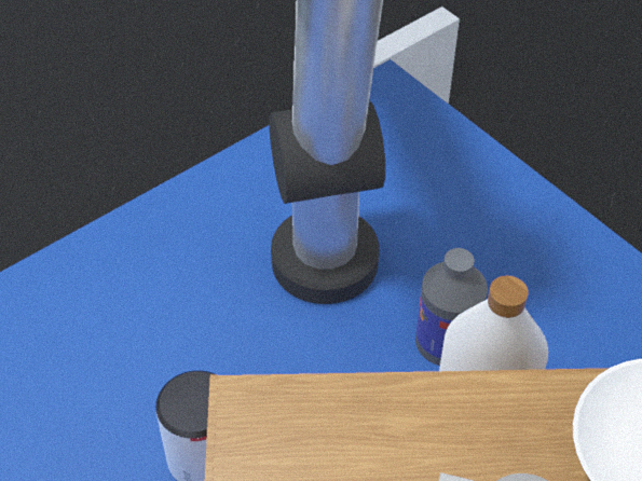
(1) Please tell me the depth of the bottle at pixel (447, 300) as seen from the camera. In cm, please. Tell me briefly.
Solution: The range from the camera to the bottle at pixel (447, 300) is 108.0cm.
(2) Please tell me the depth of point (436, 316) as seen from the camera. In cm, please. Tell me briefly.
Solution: The range from the camera to point (436, 316) is 109.8cm.
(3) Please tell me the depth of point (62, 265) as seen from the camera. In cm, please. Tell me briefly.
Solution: The range from the camera to point (62, 265) is 124.7cm.
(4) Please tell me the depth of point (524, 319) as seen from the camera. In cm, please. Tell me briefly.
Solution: The range from the camera to point (524, 319) is 85.3cm.
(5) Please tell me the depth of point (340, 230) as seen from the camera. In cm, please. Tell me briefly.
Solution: The range from the camera to point (340, 230) is 115.5cm.
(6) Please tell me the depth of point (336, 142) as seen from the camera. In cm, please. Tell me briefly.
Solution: The range from the camera to point (336, 142) is 103.1cm.
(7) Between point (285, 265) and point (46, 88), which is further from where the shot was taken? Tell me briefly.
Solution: Given point (46, 88) and point (285, 265), the farther one from the lens is point (46, 88).
